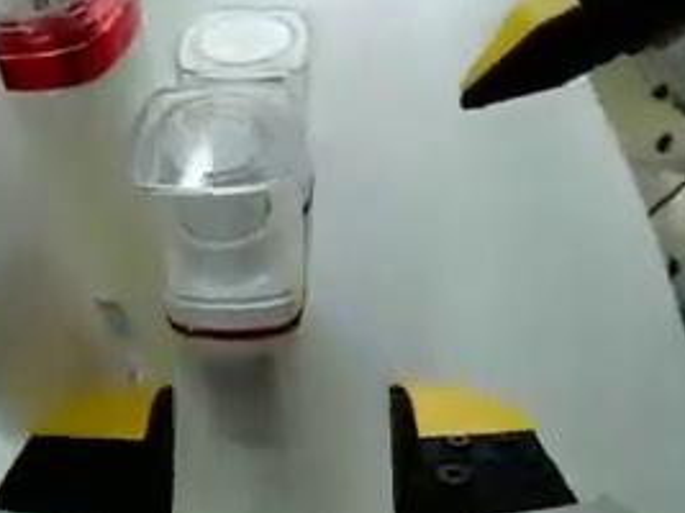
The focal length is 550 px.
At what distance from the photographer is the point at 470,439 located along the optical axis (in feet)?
0.311

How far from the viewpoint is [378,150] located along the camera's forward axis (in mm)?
265

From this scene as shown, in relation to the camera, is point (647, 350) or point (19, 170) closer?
point (19, 170)

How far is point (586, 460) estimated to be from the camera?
0.172 m

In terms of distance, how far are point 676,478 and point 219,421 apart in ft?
0.557

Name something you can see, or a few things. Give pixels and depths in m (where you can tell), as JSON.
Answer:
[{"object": "white table", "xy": [473, 221], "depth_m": 0.239}, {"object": "small clear-capped bottle", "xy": [221, 209]}]

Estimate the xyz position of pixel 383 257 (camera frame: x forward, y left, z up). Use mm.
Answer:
(224, -17, -1)

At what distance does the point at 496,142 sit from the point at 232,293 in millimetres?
216

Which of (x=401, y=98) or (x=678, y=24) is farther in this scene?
(x=401, y=98)

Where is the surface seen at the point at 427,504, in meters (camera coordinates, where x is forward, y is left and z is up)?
(0.081, -0.014, -0.040)

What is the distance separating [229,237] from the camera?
88mm

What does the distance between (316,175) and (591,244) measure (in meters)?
0.133

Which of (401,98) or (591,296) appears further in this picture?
(401,98)

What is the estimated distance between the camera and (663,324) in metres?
0.207

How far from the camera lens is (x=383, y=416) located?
0.181 metres

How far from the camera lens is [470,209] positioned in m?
0.243

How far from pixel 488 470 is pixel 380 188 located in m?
0.176

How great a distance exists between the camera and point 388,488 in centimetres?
16.5
